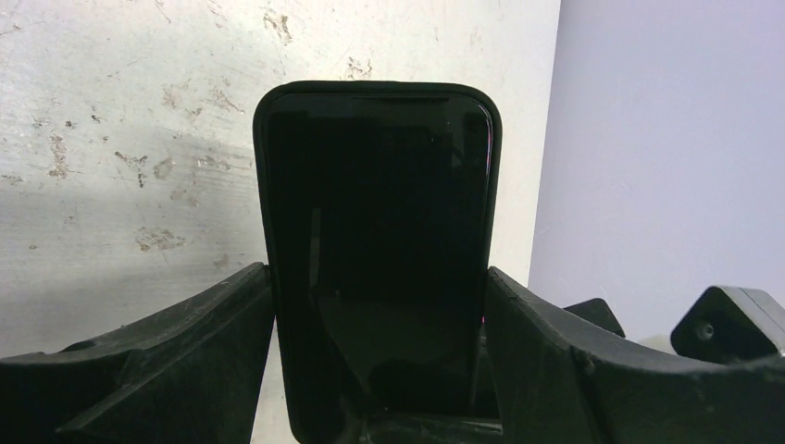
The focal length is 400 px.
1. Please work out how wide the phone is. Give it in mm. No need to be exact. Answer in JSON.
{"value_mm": 71}
